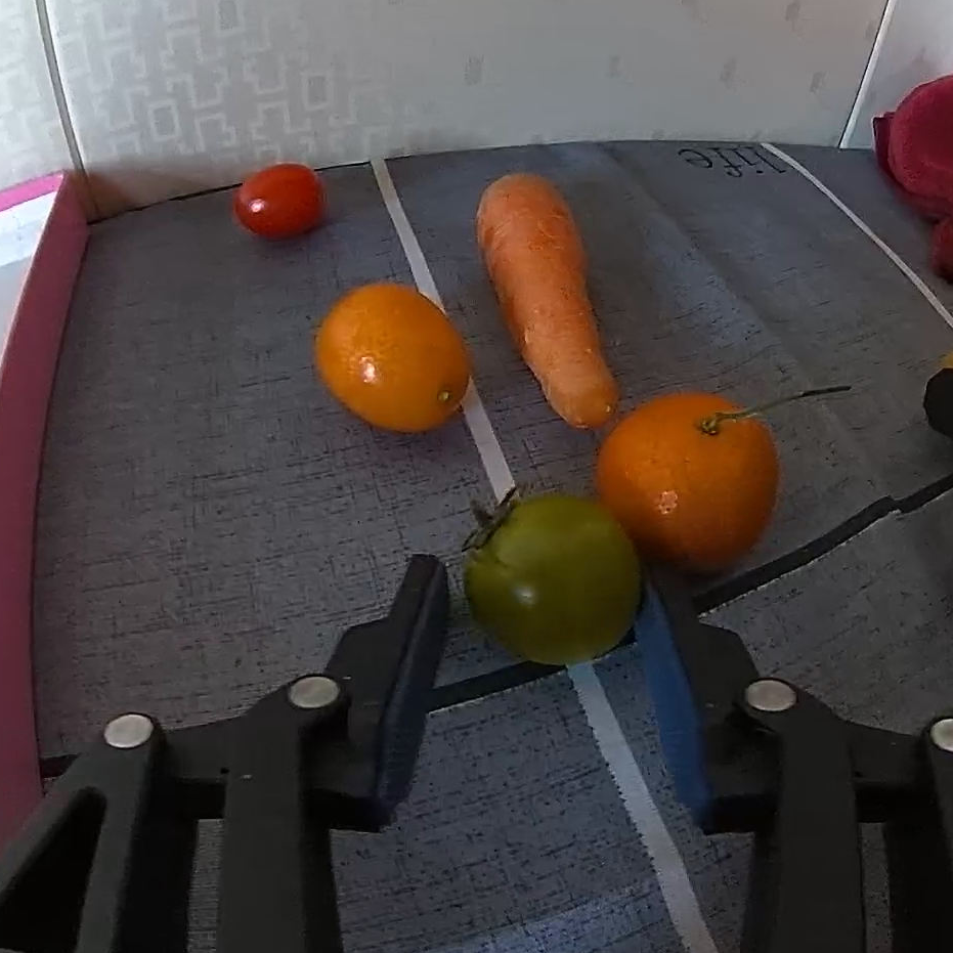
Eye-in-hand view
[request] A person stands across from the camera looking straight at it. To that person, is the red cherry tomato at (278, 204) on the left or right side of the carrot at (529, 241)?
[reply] Right.
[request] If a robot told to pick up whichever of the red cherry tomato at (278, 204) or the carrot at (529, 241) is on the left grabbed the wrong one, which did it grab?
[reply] The carrot.
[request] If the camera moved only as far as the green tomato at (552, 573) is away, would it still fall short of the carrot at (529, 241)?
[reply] Yes.
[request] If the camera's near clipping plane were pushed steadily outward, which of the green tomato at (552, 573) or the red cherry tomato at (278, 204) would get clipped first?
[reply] The green tomato.
